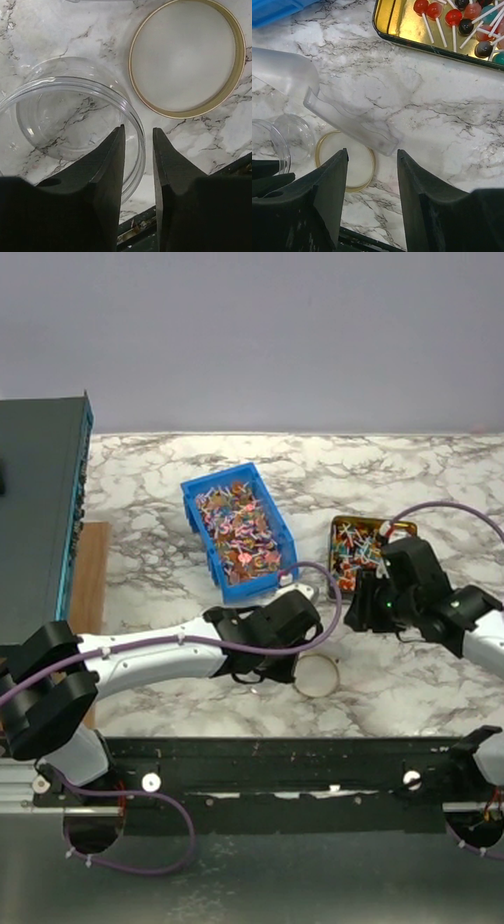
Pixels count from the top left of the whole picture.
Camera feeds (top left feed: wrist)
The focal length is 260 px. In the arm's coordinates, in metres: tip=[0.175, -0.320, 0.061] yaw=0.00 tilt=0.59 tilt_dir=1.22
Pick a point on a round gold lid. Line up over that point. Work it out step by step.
Round gold lid: pixel (188, 57)
Going straight down, the gripper lands at: (126, 106)
Gap right in the picture: about 0.046 m
Gap up in the picture: about 0.035 m
Picture right, in the arm's axes = (cos(yaw), sin(yaw)) = (cos(0.00), sin(0.00)) = (1.000, 0.000)
Picture up, in the arm's axes = (-sin(yaw), cos(yaw)) = (0.000, 1.000)
Move = gap right * picture right + gap up * picture up = 0.046 * (1.000, 0.000) + 0.035 * (0.000, 1.000) = (0.046, 0.035) m
New position = tip + move = (0.175, -0.320) + (0.046, 0.035) = (0.221, -0.285) m
Distance to move = sqrt(0.046^2 + 0.035^2) = 0.058 m
Lined up already (within 0.02 m)? 0.058 >= 0.02, so no
